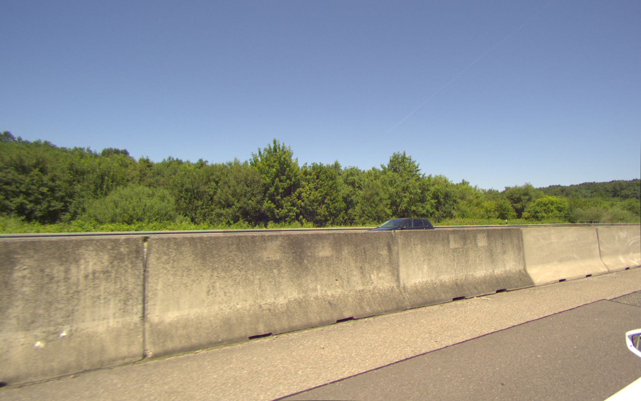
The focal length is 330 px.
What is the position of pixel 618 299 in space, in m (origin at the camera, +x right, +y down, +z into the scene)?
(4.97, 1.55, 5.52)

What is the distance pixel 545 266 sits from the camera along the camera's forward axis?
24.0 feet

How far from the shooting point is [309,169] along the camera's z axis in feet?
143

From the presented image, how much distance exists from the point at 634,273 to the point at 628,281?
135 centimetres

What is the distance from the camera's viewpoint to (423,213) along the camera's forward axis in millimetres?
58569

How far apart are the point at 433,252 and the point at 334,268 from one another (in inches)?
80.3

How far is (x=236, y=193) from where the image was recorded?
39.2 meters

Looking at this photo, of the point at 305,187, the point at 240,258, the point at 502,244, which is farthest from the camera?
the point at 305,187

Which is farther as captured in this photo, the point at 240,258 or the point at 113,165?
the point at 113,165

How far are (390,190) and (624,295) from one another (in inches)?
1959

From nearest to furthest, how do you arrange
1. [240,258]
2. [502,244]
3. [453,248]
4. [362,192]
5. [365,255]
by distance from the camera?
[240,258]
[365,255]
[453,248]
[502,244]
[362,192]

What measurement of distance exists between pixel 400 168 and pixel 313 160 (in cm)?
2051

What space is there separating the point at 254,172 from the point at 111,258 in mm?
37350

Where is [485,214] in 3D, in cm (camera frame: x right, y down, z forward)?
(2362, 164, 4785)

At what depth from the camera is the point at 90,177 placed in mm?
32872

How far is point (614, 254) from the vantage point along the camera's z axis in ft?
30.0

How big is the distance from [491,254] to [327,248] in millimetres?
3771

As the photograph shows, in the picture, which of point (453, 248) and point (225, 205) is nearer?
point (453, 248)

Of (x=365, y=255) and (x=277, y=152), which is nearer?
(x=365, y=255)

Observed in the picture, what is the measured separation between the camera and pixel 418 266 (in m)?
5.40

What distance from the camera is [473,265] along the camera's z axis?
6.11 m

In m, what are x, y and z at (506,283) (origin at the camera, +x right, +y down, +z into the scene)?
(3.51, 1.49, 6.29)

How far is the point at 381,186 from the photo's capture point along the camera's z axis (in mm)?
56903
